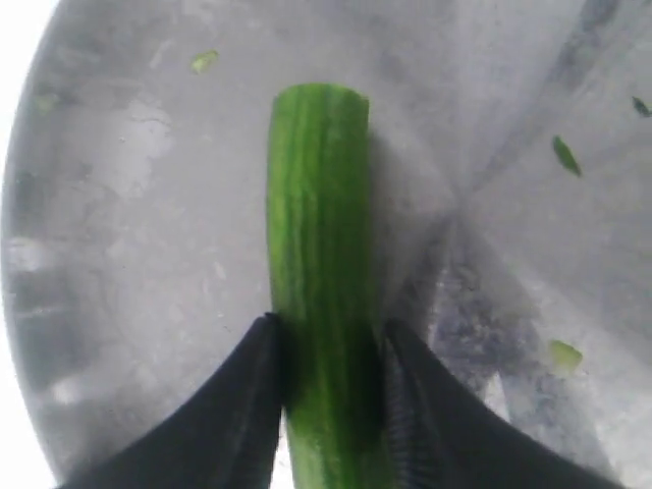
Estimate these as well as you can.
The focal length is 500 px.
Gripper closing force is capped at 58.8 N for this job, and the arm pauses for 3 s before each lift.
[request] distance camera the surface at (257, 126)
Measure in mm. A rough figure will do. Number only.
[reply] 145
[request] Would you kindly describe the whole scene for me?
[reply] A long green piece that looks like a vegetable lies on a shiny grey metal surface with a rounded edge. A few small green bits are scattered around it, and two dark, blurry gripper fingers reach in from the bottom of the view.
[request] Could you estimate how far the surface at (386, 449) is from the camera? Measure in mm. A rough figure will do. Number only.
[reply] 108
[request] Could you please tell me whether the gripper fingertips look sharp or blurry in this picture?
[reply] The gripper fingertips look dark and blurry.
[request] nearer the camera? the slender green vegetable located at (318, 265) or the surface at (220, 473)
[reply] surface at (220, 473)
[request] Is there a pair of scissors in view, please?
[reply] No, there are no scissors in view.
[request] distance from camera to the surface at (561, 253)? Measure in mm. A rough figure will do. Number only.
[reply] 130
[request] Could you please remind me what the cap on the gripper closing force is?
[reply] 58.8 N
